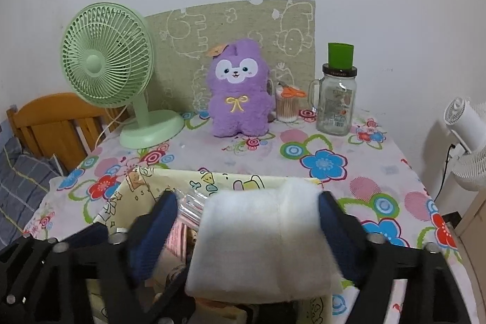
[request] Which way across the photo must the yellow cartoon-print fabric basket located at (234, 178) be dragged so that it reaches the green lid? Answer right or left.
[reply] right
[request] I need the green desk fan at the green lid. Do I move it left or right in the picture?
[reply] right
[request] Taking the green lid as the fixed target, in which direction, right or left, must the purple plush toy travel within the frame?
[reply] right
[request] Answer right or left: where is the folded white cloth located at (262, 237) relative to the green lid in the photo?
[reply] left
